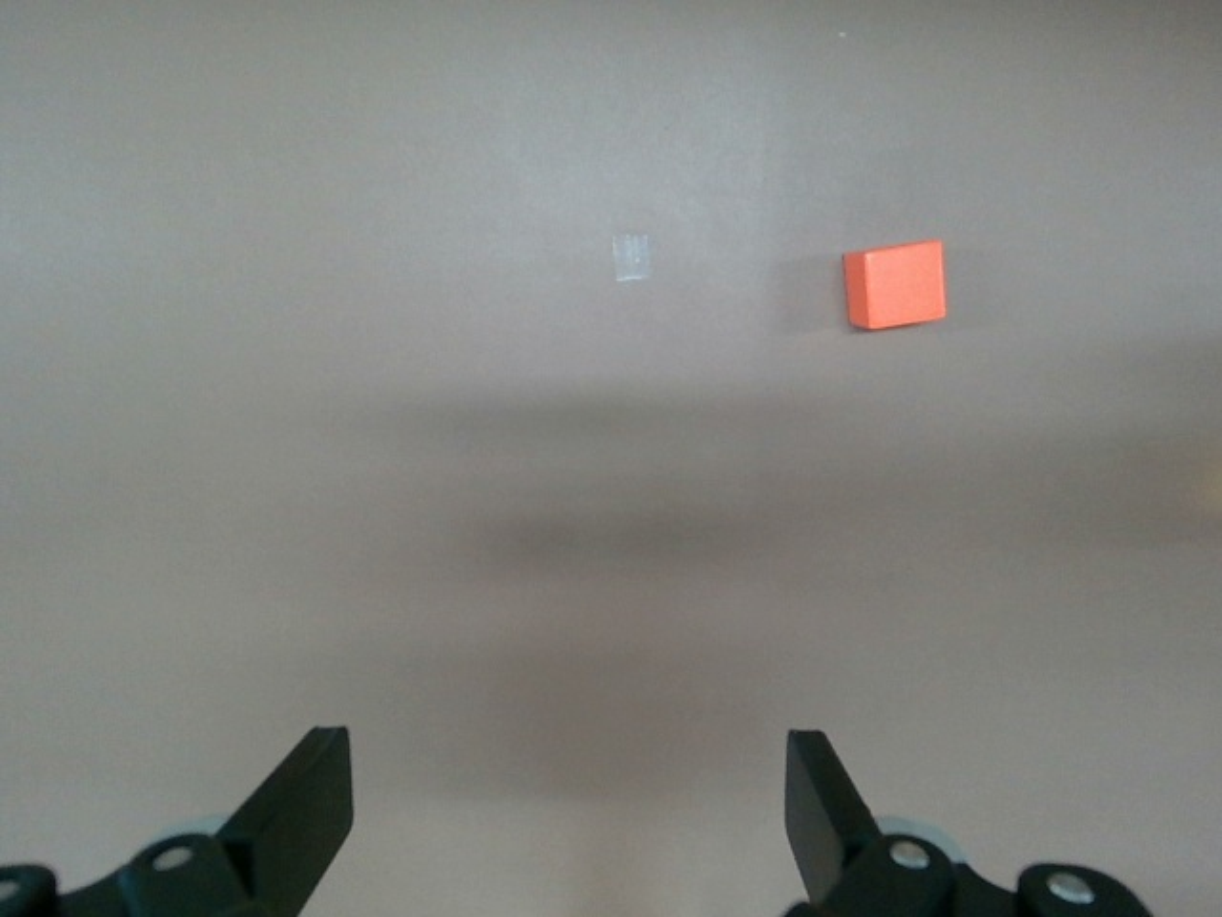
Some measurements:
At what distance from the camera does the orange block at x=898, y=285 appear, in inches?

18.5 in from the camera.

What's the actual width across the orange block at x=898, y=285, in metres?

Around 0.058 m, I'd say.

